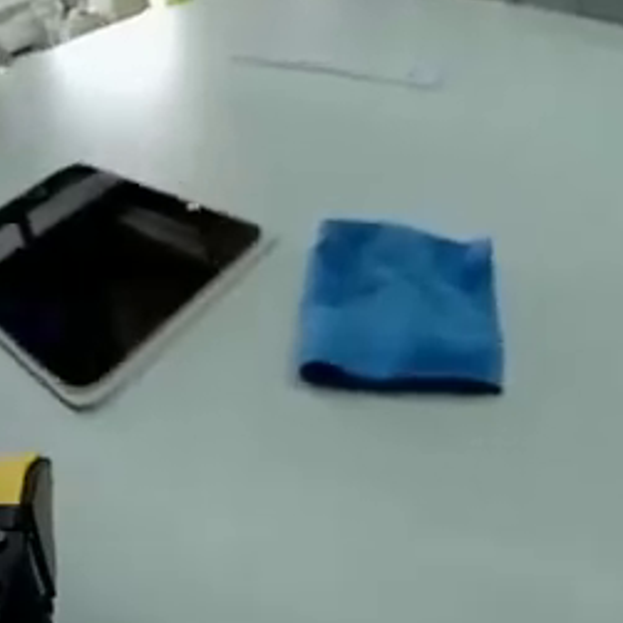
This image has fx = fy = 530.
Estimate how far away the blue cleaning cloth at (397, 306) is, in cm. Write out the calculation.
Real size ≈ 10.1 cm
Endpoints: (301, 306), (497, 306)
Size in pixels = 497 − 301 = 196 px
Depth = focal length × real size ÷ size in pixels = 530 × 10.1 ÷ 196 = 27.3 cm
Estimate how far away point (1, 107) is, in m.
0.612
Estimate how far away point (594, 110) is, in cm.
50.5
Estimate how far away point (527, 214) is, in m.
0.348
